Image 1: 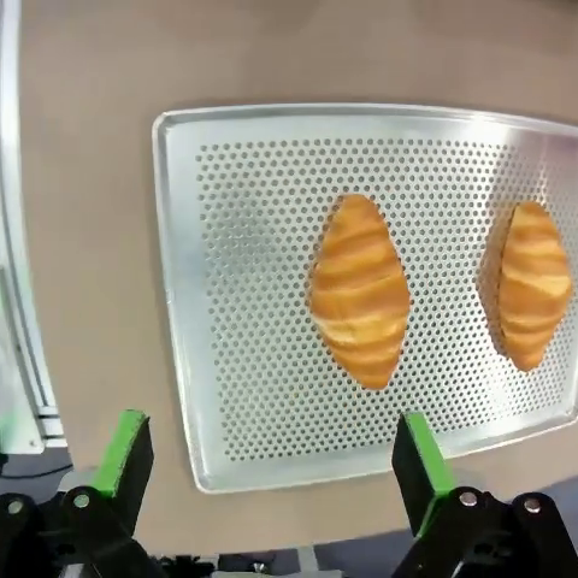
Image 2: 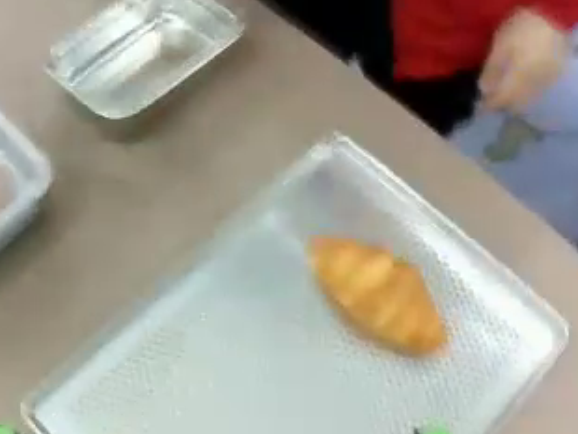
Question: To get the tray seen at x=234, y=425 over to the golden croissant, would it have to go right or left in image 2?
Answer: right

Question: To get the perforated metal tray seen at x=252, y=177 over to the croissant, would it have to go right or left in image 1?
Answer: right

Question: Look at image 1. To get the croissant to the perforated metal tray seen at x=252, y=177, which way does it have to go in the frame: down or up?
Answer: up

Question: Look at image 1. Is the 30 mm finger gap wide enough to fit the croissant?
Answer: Nope

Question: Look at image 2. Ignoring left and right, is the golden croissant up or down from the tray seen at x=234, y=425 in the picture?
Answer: up

